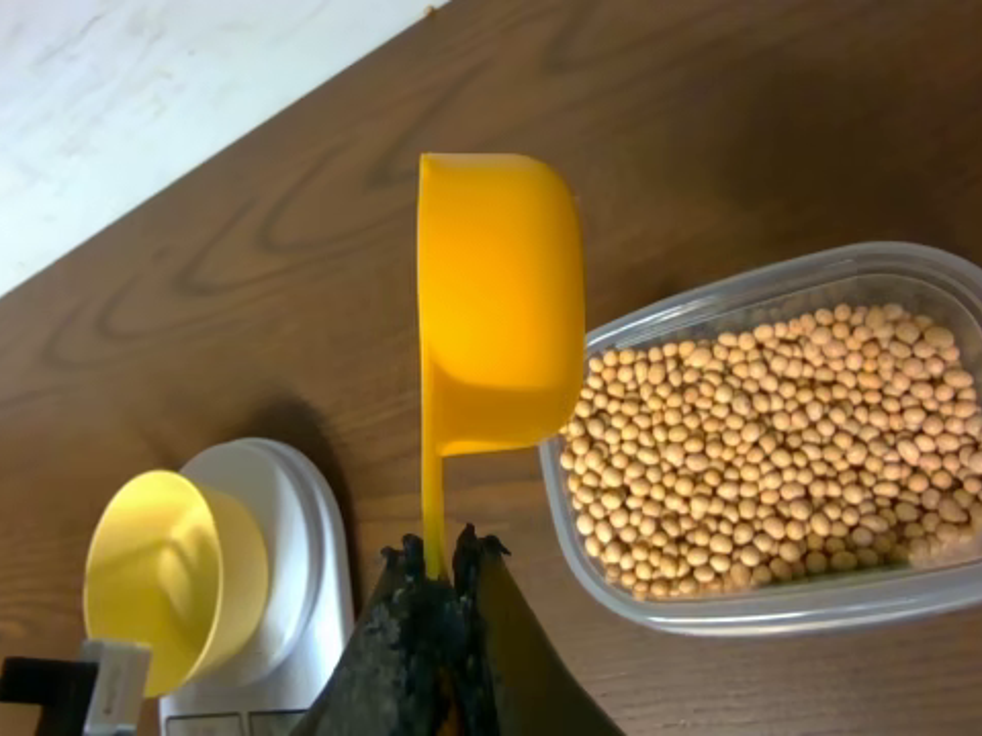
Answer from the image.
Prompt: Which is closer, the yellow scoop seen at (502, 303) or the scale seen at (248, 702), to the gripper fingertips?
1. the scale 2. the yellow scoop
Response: 2

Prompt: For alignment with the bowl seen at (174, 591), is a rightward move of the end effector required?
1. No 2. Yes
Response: 1

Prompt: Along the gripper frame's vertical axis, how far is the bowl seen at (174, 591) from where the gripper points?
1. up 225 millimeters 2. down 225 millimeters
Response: 2

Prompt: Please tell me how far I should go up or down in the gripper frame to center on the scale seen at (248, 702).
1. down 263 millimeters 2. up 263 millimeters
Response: 1

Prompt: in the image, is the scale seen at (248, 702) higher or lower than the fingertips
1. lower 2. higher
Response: 1

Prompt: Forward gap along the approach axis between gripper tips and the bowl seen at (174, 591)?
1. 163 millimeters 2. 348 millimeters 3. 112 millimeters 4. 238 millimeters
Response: 4

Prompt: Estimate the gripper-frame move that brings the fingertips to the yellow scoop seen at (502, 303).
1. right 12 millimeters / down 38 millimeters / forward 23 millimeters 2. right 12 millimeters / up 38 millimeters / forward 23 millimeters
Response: 2

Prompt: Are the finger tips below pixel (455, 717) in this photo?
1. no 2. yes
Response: 1

